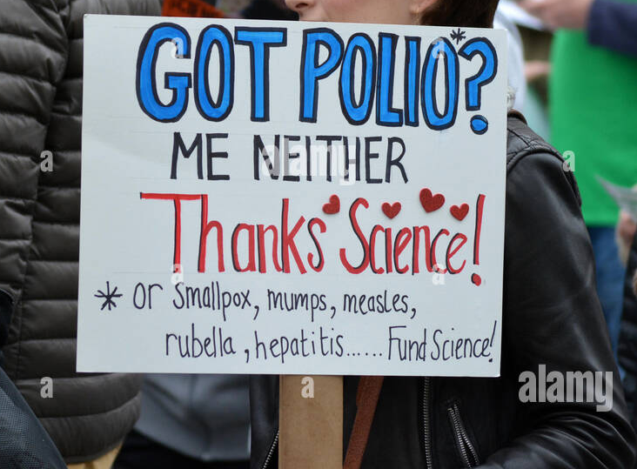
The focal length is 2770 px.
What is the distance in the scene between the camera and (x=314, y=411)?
4.27m

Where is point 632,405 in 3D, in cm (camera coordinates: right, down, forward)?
(85, 46, 751)

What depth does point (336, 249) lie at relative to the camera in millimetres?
4333

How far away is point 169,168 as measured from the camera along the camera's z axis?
4.28 meters

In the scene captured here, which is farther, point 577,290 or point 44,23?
point 44,23

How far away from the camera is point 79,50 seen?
6.06 meters

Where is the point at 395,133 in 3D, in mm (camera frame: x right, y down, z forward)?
(121, -158, 4350)

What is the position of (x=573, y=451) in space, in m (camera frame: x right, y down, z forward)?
(0.41, 0.35, 4.47)

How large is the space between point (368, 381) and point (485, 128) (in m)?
0.46

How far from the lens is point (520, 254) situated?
14.7 feet

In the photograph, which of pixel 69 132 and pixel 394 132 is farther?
pixel 69 132

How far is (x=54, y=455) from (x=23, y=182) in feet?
4.34

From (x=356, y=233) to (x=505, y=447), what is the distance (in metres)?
0.46

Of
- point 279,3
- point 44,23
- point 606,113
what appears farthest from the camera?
point 606,113

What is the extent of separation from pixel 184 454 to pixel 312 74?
4.11m

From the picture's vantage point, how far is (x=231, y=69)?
431cm

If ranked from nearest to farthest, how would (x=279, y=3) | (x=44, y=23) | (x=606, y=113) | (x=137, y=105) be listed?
(x=137, y=105), (x=44, y=23), (x=279, y=3), (x=606, y=113)

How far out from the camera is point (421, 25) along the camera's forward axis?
4462 millimetres

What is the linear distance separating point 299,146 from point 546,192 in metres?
0.45

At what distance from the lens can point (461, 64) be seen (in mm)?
4346

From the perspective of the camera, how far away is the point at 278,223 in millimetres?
4324

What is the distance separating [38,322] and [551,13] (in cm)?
423
